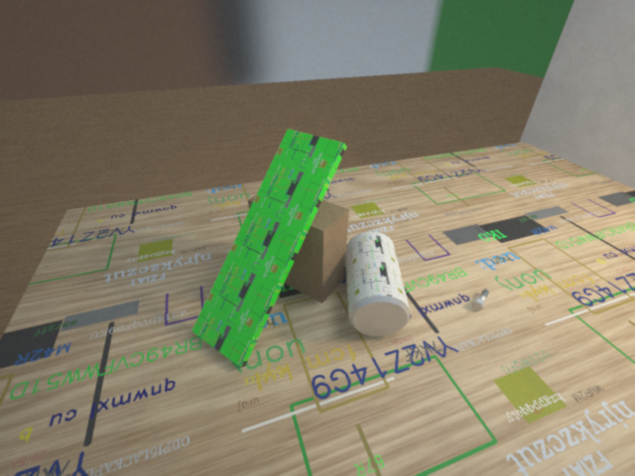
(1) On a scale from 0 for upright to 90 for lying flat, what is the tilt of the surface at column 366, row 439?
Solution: about 90 degrees
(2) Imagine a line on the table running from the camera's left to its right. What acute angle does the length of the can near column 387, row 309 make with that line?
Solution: about 88 degrees
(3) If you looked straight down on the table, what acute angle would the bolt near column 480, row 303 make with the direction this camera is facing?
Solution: about 40 degrees
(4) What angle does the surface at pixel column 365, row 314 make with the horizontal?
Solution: about 90 degrees
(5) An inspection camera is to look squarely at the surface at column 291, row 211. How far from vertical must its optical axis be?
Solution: about 44 degrees
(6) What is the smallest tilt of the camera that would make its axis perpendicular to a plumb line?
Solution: about 37 degrees
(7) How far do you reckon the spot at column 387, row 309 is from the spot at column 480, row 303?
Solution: about 13.8 centimeters
